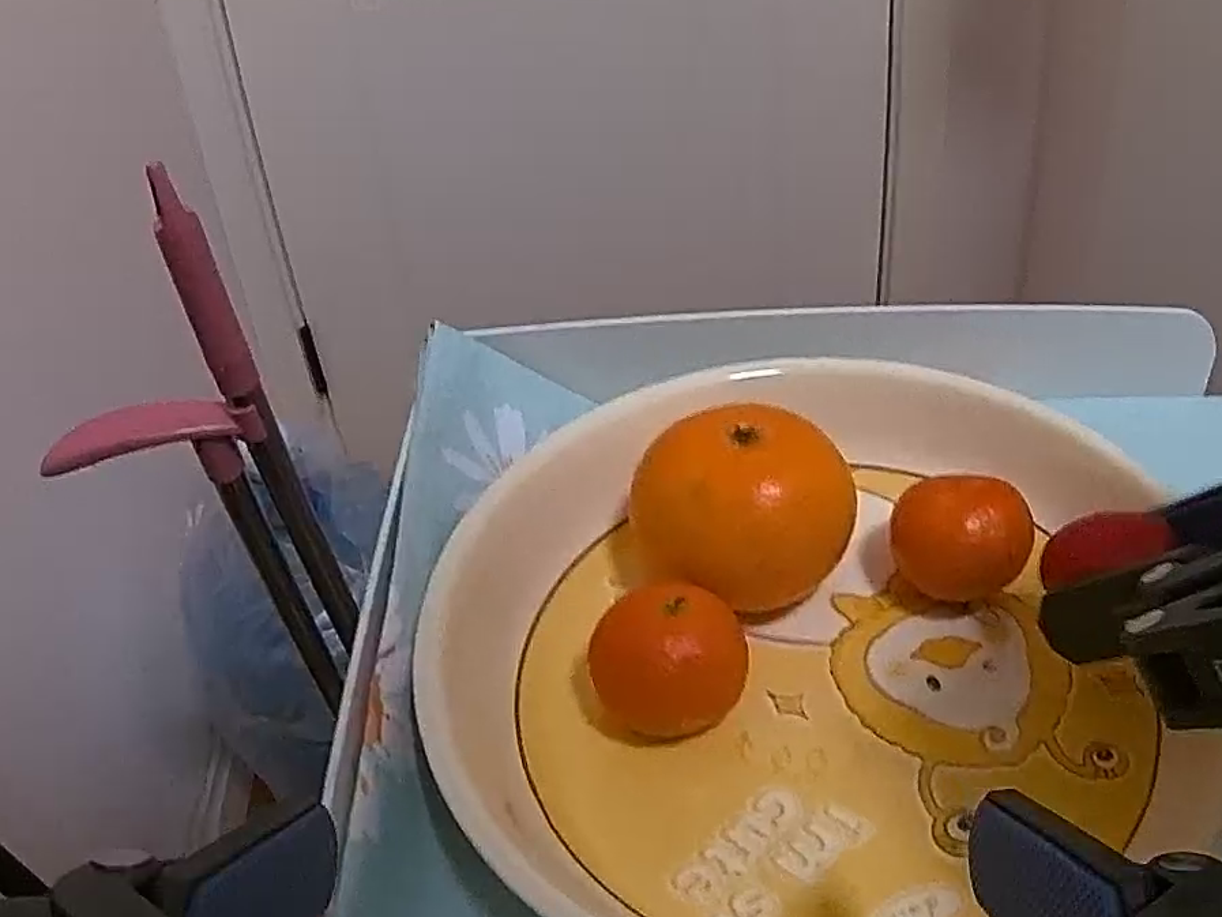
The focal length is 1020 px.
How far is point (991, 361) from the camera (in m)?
0.322
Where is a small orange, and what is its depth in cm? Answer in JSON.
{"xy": [744, 495], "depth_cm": 24.3}
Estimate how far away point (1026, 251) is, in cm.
121.8
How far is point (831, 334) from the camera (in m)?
0.314
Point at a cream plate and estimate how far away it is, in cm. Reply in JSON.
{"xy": [774, 864], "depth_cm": 21.5}
